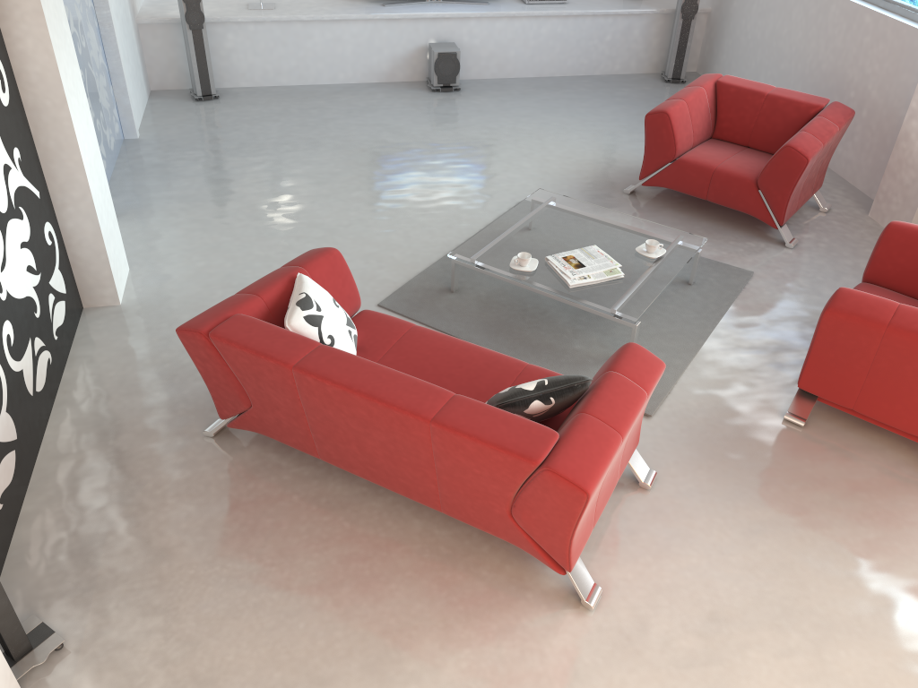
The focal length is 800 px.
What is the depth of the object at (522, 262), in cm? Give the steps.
Edges: (510, 262), (538, 262)
Actual span ≈ 16.0 cm
Span in pixels = 538 − 510 = 28 px
Depth = focal length × actual span ÷ span in pixels = 800 × 16.0 ÷ 28 = 457.1 cm
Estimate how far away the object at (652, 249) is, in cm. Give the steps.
Edges: (643, 256), (661, 243)
Actual span ≈ 12.7 cm
Span in pixels = √((661 − 643)² + (256 − 243)²) = 22 px
Depth = focal length × actual span ÷ span in pixels = 800 × 12.7 ÷ 22 = 461.8 cm
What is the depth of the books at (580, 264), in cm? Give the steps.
Edges: (546, 257), (624, 275)
Actual span ≈ 45.2 cm
Span in pixels = √((624 − 546)² + (275 − 257)²) = 80 px
Depth = focal length × actual span ÷ span in pixels = 800 × 45.2 ÷ 80 = 452.0 cm
